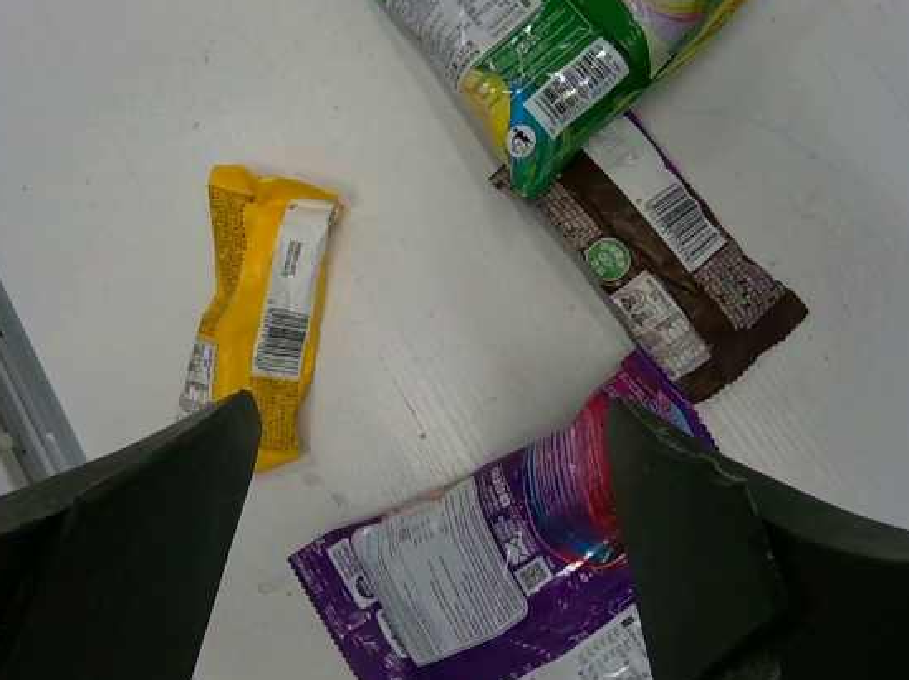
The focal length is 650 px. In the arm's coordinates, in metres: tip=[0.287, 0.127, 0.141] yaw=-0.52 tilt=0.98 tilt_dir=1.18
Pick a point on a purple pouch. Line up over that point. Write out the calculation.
Purple pouch: at (477, 608)
Where the gripper would land: (501, 403)
Offset right in the image: about -0.003 m
Offset up in the image: about -0.075 m
Image right, in the arm's axes = (cos(yaw), sin(yaw)) = (cos(-0.52), sin(-0.52)) = (0.868, -0.497)
Image up, in the arm's axes = (-sin(yaw), cos(yaw)) = (0.497, 0.868)
Move = offset right * image right + offset up * image up = -0.003 * (0.868, -0.497) + (-0.075) * (0.497, 0.868) = (-0.040, -0.064) m
Target = tip + move = (0.287, 0.127) + (-0.040, -0.064) = (0.247, 0.063) m
Distance to move = sqrt((-0.040)^2 + (-0.064)^2) = 0.075 m
Lined up already (within 0.02 m)? 0.075 >= 0.02, so no
